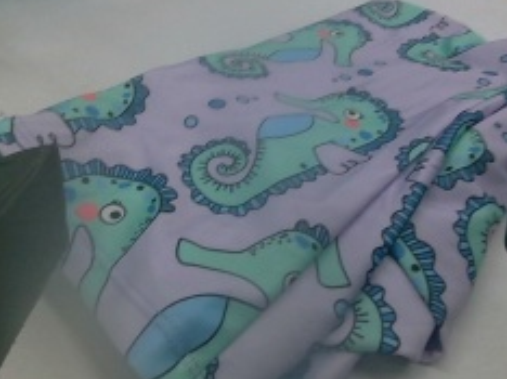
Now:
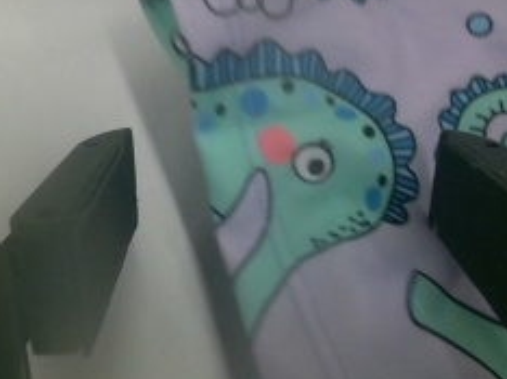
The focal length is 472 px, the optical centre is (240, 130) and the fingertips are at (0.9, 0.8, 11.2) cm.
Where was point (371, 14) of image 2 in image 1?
[126, 133]
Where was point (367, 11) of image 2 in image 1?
[123, 133]
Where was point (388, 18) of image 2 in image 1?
[137, 133]
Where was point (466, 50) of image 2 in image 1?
[186, 135]
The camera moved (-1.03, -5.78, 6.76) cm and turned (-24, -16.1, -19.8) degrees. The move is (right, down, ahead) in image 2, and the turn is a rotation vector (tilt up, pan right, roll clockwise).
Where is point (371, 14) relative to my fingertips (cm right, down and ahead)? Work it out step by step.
Same point in image 1: (126, 133)
Lens distortion: small
Without the rotation = (126, 133) rotated by (24, 16.1, 19.8) degrees = (298, -91)
Shift in y = -91 − 14 = -105 px
Pixels from centre = -91 − 130 = -221 px
Depth = (focal length × move down − pixels from centre × move ahead) / shift = (472 × (-5.78) − (-221) × 6.76) / (-105) = (-2728.16 − (-1493.96)) / (-105) = -1234.2 / (-105) = 11.8 cm
Right of the camera = (x − centre x) × depth / focal length = (371 − 240) × 11.8 / 472 = 3.3 cm
Down from the camera = (y − centre y) × depth / focal length = (14 − 130) × 11.8 / 472 = -2.9 cm
From the fingertips = (right, down, depth) − fingertips = (3.3, -2.9, 11.8) − (0.9, 0.8, 11.2) = (2.4, -3.7, 0.6) cm
Between the fingers? no
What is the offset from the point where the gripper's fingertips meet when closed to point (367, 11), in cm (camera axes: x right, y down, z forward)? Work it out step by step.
Same point in image 1: (123, 133)
Lens distortion: small
Without the rotation = (123, 133) rotated by (24, 16.1, 19.8) degrees = (295, -92)
Shift in y = -92 − 11 = -103 px
Pixels from centre = -92 − 130 = -222 px
Depth = (focal length × move down − pixels from centre × move ahead) / shift = (472 × (-5.78) − (-222) × 6.76) / (-103) = (-2728.16 − (-1500.72)) / (-103) = -1227.44 / (-103) = 11.9 cm
Right of the camera = (x − centre x) × depth / focal length = (367 − 240) × 11.9 / 472 = 3.2 cm
Down from the camera = (y − centre y) × depth / focal length = (11 − 130) × 11.9 / 472 = -3.0 cm
From the fingertips = (right, down, depth) − fingertips = (3.2, -3.0, 11.9) − (0.9, 0.8, 11.2) = (2.3, -3.8, 0.7) cm
Between the fingers? no
